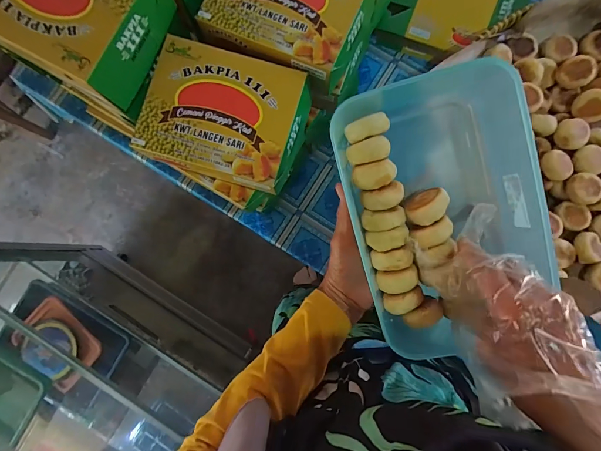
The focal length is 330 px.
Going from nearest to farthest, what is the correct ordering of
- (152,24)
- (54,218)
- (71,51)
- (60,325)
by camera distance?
1. (71,51)
2. (152,24)
3. (60,325)
4. (54,218)

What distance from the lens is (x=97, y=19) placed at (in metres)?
0.292

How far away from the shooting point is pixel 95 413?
2.936ft

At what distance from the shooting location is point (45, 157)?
1.236 metres

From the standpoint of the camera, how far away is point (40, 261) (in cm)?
93.5

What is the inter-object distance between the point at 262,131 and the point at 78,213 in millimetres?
1220

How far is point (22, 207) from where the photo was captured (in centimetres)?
124.5

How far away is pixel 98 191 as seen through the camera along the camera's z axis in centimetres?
121.8

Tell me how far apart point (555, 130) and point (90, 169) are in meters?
1.436

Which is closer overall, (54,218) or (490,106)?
(490,106)

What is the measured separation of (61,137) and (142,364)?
900mm

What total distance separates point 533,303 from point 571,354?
39mm

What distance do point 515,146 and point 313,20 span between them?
0.750ft

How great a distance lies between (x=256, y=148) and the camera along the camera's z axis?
0.333 m

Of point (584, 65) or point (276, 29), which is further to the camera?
point (584, 65)

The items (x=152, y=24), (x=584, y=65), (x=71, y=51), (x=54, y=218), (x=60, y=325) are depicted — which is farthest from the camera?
(x=54, y=218)

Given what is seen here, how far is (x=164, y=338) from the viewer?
1.081m

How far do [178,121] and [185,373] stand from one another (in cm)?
82.0

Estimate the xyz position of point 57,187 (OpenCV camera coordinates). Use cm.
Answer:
(-91.8, -14.3, 124.2)

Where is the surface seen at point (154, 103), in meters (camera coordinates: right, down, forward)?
(-0.150, -0.125, 0.336)

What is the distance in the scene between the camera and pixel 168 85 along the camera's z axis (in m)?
0.336

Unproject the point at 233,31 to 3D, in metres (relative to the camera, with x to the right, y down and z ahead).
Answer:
(-0.069, -0.201, 0.340)
